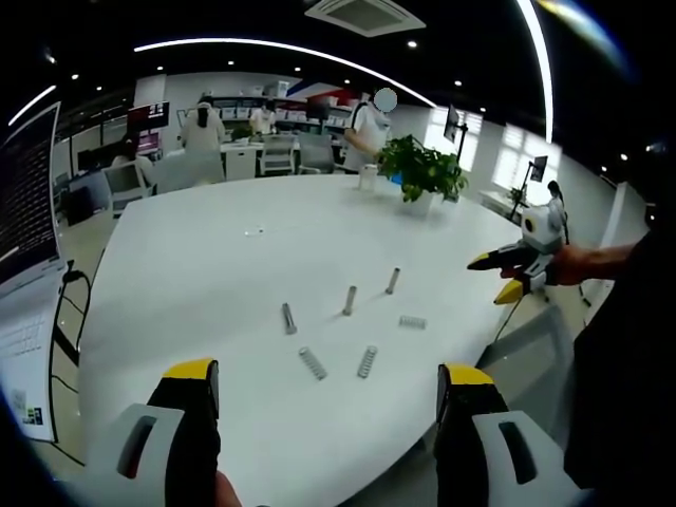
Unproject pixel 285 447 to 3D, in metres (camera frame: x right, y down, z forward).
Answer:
(-0.052, 0.208, 0.186)

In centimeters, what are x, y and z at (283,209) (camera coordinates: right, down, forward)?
(-16.9, -18.9, 74.9)

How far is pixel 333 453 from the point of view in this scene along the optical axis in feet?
0.611

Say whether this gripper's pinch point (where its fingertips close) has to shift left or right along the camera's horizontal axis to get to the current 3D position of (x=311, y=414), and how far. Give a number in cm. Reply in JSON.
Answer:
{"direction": "left", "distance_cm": 2.9}

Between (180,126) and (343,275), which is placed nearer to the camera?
(343,275)

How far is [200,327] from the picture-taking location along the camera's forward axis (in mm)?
302

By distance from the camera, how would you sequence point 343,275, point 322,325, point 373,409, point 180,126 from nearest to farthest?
point 373,409
point 322,325
point 343,275
point 180,126

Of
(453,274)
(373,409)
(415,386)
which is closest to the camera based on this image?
(373,409)

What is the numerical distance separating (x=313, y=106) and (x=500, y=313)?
4409 millimetres

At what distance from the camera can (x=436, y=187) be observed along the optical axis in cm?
80.1

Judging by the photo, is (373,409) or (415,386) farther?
(415,386)

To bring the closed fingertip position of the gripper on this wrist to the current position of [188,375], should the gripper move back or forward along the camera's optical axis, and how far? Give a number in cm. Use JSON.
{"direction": "back", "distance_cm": 4.5}

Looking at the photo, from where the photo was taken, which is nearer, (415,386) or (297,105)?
(415,386)

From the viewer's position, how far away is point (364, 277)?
48.1 cm

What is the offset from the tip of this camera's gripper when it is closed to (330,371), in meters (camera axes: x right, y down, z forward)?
(-0.006, 0.091, 0.170)

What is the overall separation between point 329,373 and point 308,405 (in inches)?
2.22

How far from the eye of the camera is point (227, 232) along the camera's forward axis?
562 millimetres

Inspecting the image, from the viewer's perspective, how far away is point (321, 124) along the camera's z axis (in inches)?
150.91

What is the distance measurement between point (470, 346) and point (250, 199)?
84.5 cm

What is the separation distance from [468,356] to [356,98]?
7.059 m

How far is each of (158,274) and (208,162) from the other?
104.2 centimetres

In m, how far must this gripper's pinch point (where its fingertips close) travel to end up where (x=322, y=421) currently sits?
0.169

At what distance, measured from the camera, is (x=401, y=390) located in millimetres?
267

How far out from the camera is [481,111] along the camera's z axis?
3.764 meters

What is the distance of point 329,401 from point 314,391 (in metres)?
0.024

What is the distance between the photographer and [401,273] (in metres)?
0.519

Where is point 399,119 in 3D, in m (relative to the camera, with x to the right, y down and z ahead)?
(1.969, -4.189, 5.301)
